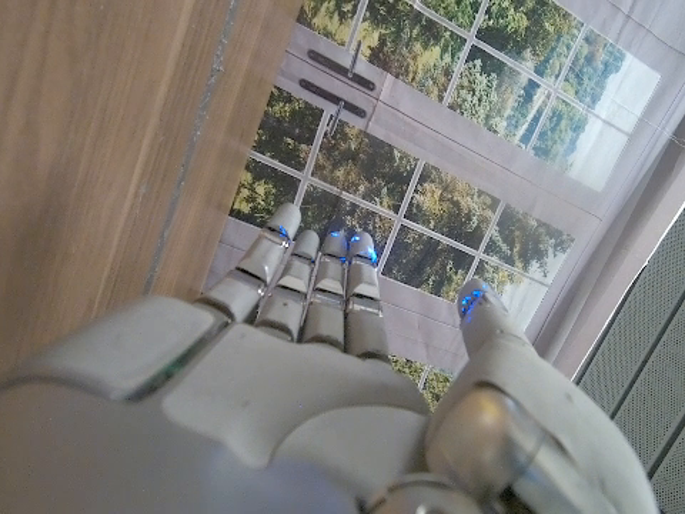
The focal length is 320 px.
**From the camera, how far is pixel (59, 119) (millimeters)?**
183 millimeters

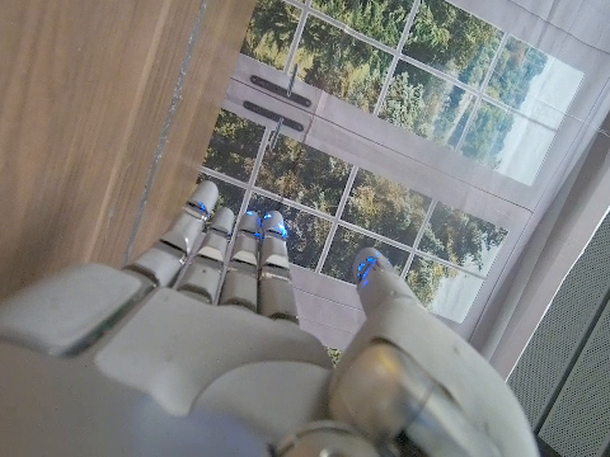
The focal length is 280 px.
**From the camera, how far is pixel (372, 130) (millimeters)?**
596 millimeters

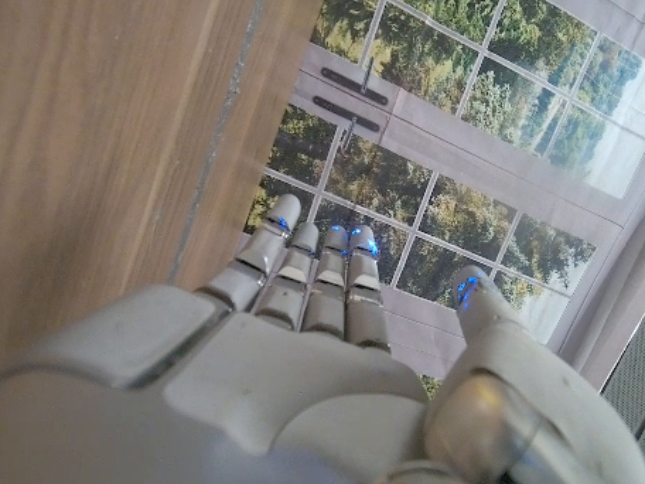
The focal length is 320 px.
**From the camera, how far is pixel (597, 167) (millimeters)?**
555 millimeters

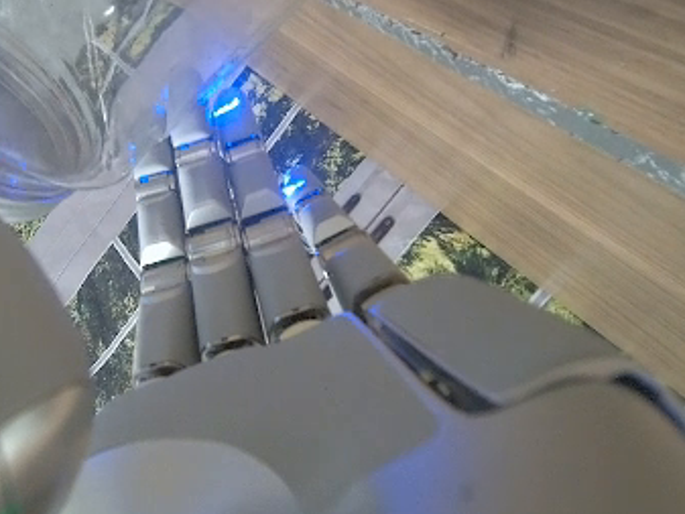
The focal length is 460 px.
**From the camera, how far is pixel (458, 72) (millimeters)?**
264 millimeters

